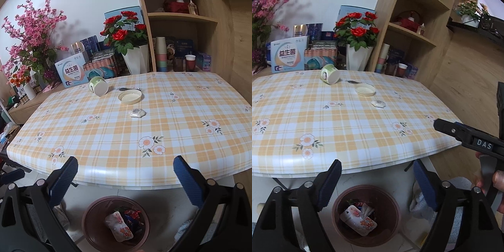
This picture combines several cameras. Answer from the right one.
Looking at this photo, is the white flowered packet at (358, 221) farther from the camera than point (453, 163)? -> nope
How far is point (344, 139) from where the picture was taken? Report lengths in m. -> Maybe 0.28m.
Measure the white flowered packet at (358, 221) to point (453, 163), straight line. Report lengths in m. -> They're about 0.74m apart.
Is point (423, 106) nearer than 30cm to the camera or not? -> nope
